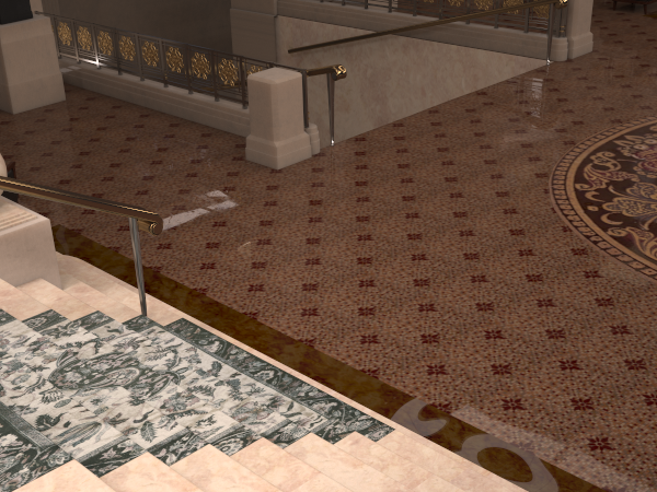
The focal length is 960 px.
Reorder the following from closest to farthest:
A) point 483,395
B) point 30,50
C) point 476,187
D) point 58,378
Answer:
point 58,378
point 483,395
point 476,187
point 30,50

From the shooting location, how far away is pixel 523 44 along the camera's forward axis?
40.4 ft

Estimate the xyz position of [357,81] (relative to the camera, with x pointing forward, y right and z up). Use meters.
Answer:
(14.43, 0.41, 2.39)

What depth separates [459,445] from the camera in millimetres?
5111

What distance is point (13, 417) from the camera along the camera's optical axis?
374 centimetres

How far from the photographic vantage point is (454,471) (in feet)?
15.3

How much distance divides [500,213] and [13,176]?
4.01 m

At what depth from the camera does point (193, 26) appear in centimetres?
2323

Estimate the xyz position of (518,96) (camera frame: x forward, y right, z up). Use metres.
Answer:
(10.80, 2.05, 1.60)

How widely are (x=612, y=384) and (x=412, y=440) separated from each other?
1403mm

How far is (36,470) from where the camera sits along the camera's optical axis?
11.2ft

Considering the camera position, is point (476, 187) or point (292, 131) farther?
point (292, 131)

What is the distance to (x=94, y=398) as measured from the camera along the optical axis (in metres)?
4.33

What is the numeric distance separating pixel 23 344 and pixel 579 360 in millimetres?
3239

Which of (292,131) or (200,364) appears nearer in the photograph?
(200,364)

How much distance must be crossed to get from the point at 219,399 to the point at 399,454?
3.09ft

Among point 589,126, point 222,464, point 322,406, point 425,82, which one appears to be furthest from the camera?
point 425,82

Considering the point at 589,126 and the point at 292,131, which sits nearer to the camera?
the point at 292,131

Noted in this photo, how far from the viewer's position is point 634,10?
14.4 m

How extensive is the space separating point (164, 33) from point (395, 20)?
10.4 meters

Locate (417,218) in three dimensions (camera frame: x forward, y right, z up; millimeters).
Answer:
(7883, 713, 218)

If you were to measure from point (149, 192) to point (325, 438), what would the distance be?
4.44m

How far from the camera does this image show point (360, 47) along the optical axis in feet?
46.5
